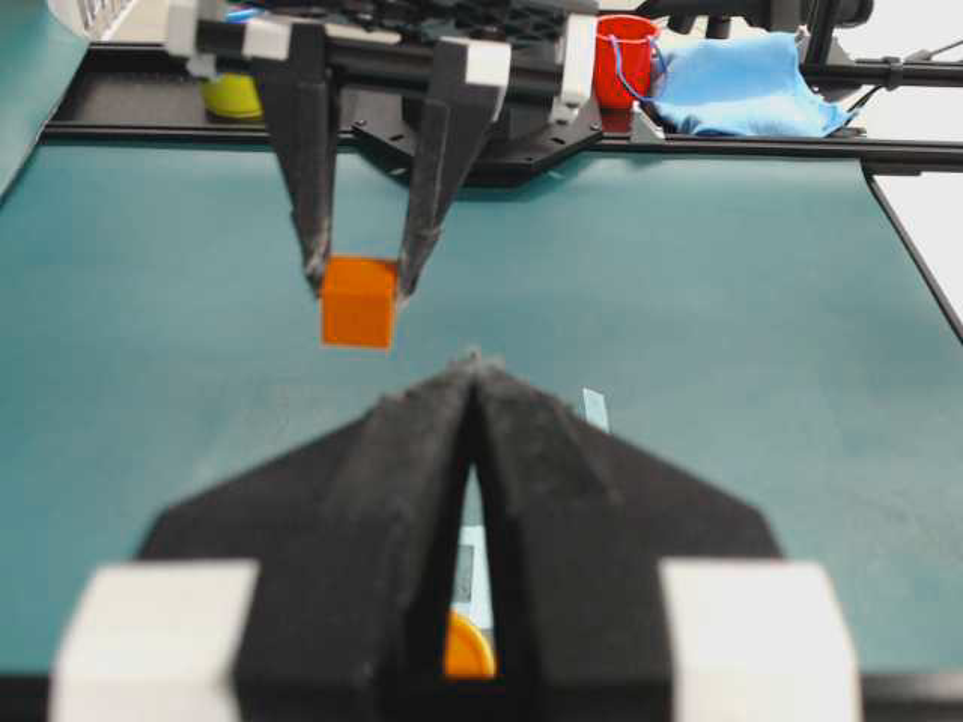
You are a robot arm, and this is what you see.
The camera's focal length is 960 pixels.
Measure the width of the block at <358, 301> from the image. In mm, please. roughly 22 mm
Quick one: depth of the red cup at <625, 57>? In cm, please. Looks like 89.3 cm.
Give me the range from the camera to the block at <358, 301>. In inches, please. Maybe 10.9 in.
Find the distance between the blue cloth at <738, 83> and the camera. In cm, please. Close to 87.7 cm.
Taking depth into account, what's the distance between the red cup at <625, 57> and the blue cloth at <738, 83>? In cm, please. Straight line: 10.6 cm.
